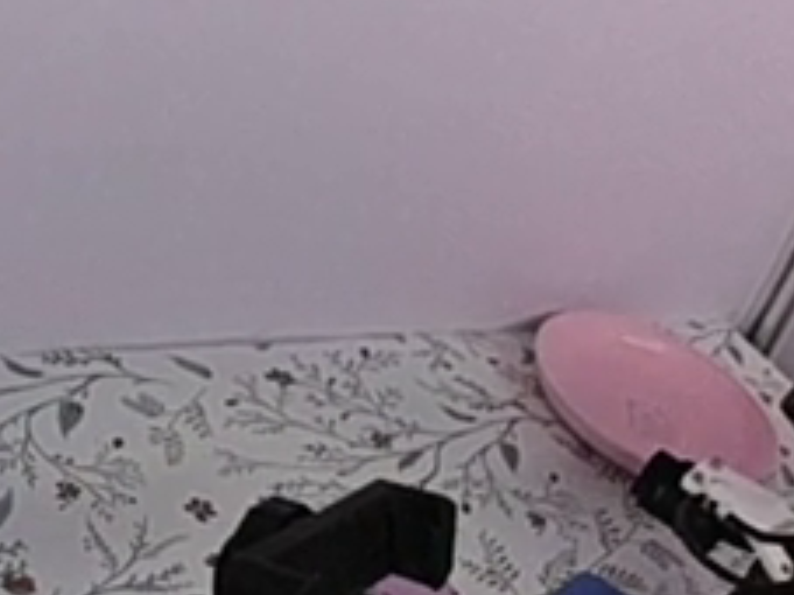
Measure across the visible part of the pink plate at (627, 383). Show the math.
Actual size ≈ 19.4 cm
Opposite edges: (541, 334), (766, 475)
Size in the image = √((766 - 541)² + (475 - 334)²) = 266 px
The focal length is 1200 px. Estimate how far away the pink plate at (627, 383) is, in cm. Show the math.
Distance from the camera = focal length × actual size / size in the image = 1200 × 19.4 / 266 = 87.5 cm
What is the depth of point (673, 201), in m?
0.89
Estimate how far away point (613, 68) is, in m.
0.77
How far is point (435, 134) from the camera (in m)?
0.73
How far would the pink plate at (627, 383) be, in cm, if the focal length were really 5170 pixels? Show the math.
Distance from the camera = focal length × actual size / size in the image = 5170 × 19.4 / 266 = 377.1 cm
